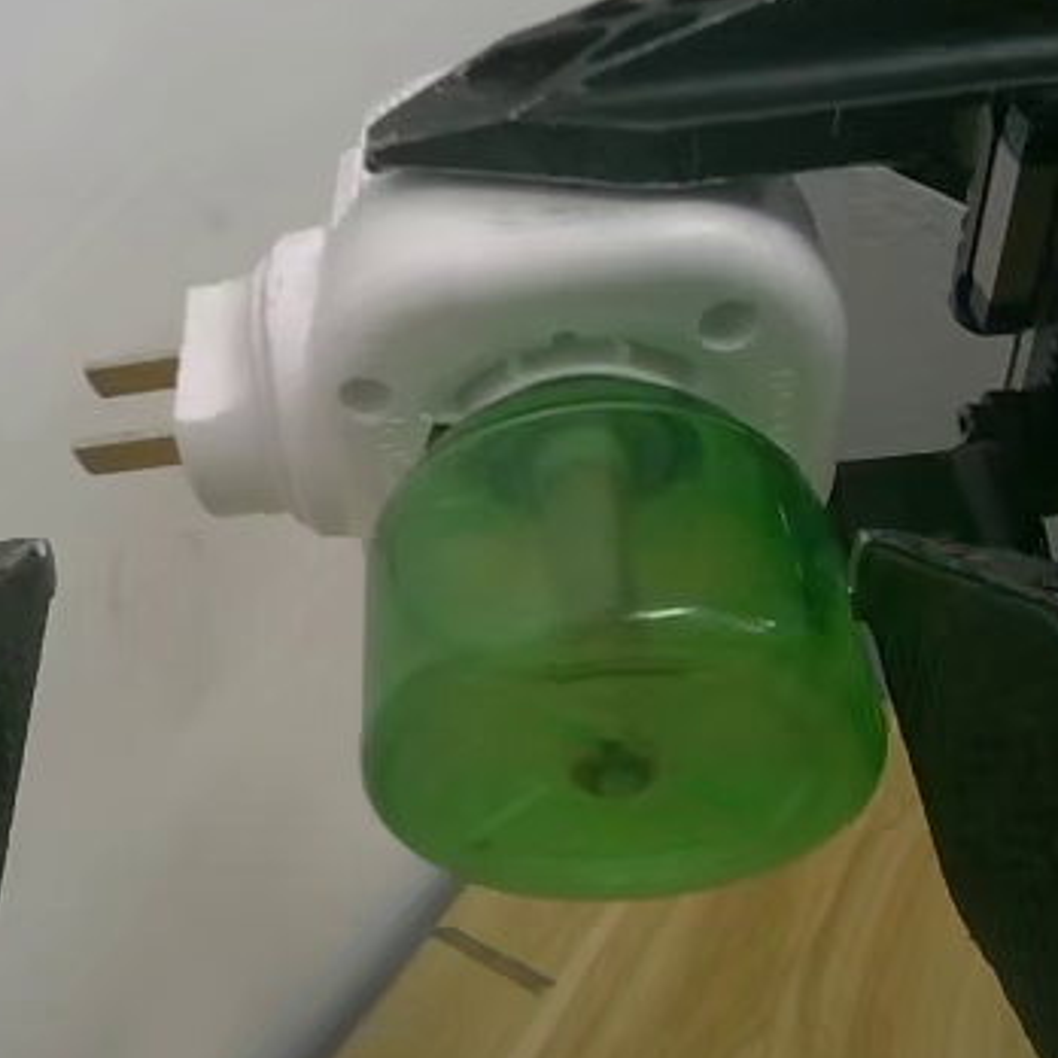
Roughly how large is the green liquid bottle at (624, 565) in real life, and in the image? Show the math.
True size ≈ 4.3 cm
Endpoints: (624, 381), (624, 898)
Apparent size = 898 - 381 = 517 px
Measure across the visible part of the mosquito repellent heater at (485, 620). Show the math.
True size ≈ 6.1 cm
Endpoints: (442, 177), (511, 888)
Apparent size = sqrt((511 - 442)^2 + (888 - 177)^2) = 714 px
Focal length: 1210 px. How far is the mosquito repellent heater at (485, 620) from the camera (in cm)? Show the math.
Distance from the camera = focal length * true size / apparent size = 1210 * 6.1 / 714 = 10.3 cm
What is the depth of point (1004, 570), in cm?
8.5
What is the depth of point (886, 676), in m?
0.096
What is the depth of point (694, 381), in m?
0.106
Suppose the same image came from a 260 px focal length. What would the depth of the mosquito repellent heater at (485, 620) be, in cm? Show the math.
Distance from the camera = focal length * true size / apparent size = 260 * 6.1 / 714 = 2.2 cm
